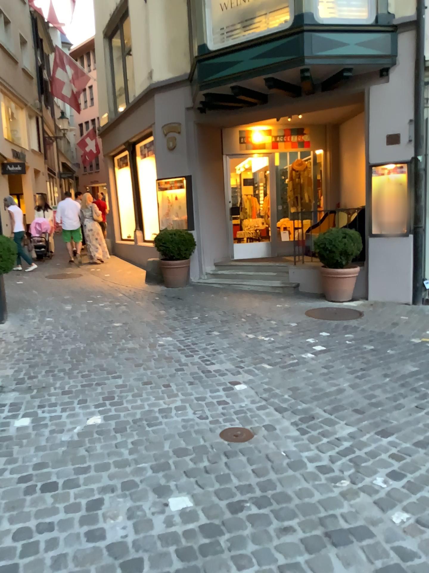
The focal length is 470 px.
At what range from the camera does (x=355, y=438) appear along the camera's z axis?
109 inches

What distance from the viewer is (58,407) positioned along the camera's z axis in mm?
3281

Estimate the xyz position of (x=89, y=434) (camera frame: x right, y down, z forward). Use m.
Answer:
(-0.75, 0.93, 2.88)

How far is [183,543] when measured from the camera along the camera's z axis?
1912 mm

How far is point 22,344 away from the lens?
4.84 meters

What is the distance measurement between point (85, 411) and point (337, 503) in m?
1.78

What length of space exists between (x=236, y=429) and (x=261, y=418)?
23cm

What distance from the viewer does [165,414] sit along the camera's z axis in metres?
3.18

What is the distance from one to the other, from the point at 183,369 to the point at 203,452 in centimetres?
142

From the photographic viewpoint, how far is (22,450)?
8.82 ft

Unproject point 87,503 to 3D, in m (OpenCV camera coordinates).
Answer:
(-0.59, 1.03, 2.19)

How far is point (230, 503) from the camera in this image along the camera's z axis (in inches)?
85.4

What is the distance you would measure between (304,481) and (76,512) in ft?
3.56

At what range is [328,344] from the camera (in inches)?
182

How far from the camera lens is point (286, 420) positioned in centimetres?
303

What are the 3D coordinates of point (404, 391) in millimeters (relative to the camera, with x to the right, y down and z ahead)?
(1385, 808, 3432)
